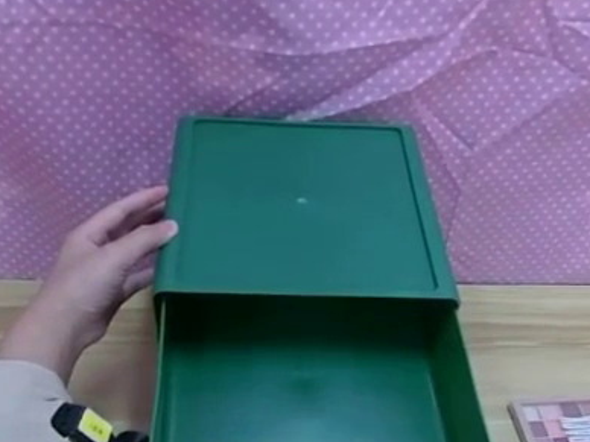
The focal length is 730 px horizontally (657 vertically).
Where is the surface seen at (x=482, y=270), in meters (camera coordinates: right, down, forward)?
(0.196, 0.059, 0.765)

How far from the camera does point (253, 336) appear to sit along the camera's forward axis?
483 millimetres

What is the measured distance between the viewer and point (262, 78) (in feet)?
1.92

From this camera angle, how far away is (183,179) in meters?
0.51

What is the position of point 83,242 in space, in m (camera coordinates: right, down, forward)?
(-0.131, 0.015, 0.453)

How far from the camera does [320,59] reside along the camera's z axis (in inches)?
22.42

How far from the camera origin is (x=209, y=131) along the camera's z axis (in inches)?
21.97

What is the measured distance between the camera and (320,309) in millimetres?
487

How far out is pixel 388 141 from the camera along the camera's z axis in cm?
57.2

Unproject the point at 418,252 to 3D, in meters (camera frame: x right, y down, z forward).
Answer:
(0.080, 0.024, 0.477)

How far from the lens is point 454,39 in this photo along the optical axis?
589mm

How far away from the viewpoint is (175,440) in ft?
1.40
